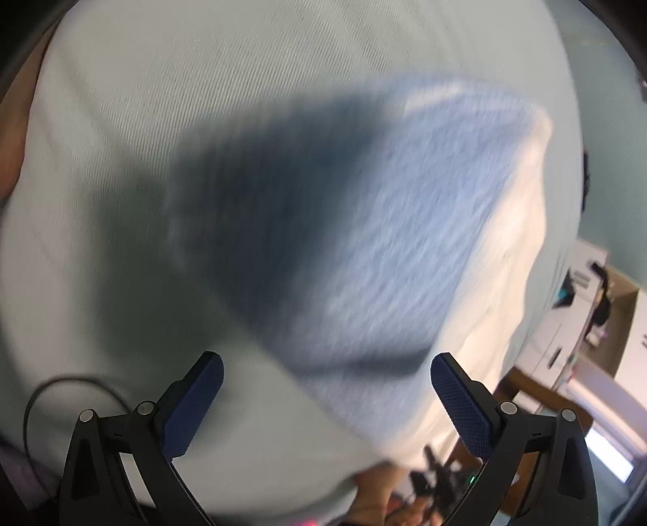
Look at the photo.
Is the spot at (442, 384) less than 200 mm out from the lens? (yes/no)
Yes.
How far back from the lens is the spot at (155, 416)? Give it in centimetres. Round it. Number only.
6
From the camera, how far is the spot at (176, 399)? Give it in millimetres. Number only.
66
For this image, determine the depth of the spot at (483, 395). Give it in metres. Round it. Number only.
0.07
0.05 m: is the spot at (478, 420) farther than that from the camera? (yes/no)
Yes.
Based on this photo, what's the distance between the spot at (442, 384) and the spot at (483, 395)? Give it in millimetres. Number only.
27
